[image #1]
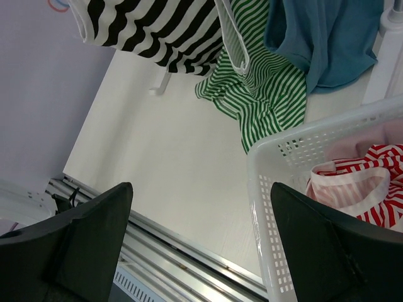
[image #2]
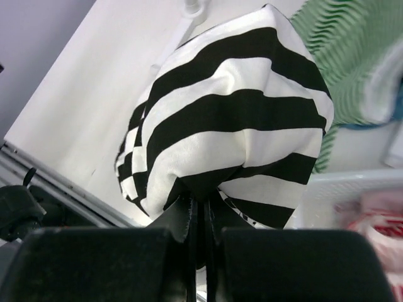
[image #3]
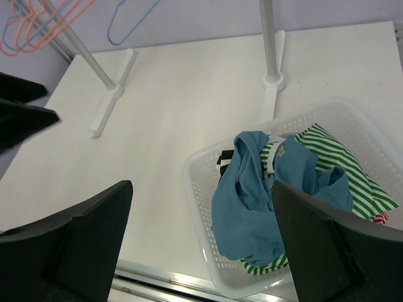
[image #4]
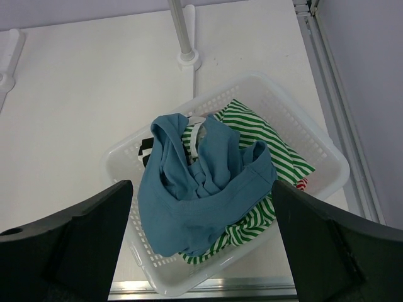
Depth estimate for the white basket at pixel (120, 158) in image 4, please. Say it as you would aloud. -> four hundred thirty-eight millimetres
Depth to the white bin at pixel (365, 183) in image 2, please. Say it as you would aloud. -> three hundred fifty millimetres
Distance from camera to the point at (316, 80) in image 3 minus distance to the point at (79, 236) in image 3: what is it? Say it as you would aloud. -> five hundred thirty-seven millimetres
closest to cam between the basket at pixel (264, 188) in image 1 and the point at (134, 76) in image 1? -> the basket at pixel (264, 188) in image 1
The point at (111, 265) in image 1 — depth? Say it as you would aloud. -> one hundred fifteen millimetres
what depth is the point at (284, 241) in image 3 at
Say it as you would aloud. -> one hundred twenty-nine millimetres
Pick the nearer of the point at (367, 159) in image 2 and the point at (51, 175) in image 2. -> the point at (367, 159) in image 2
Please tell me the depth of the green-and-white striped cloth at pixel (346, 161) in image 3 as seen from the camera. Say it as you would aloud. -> three hundred sixty-nine millimetres
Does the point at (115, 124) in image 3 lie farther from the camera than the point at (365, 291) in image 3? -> yes
